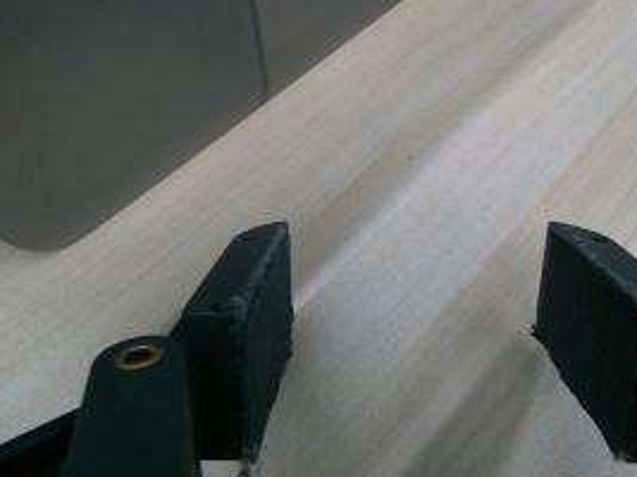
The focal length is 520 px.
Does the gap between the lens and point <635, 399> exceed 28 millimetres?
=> yes
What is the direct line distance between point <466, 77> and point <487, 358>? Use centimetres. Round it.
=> Roughly 8 centimetres.
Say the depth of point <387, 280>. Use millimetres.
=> Close to 121 millimetres.
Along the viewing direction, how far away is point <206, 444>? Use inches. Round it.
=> About 3 inches.
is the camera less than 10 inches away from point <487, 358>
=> yes
